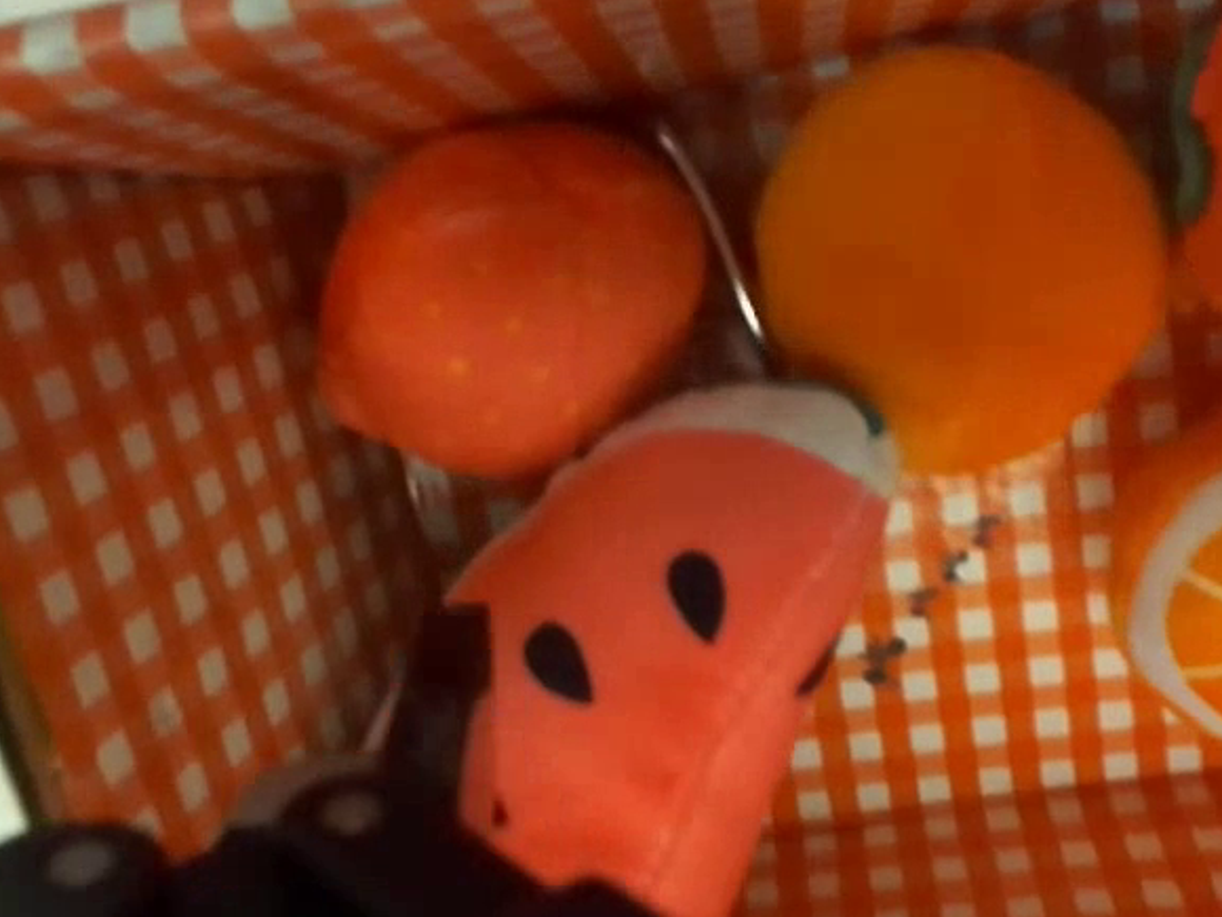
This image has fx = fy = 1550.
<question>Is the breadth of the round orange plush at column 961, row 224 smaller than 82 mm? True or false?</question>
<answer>true</answer>
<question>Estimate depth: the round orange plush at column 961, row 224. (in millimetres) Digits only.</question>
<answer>197</answer>
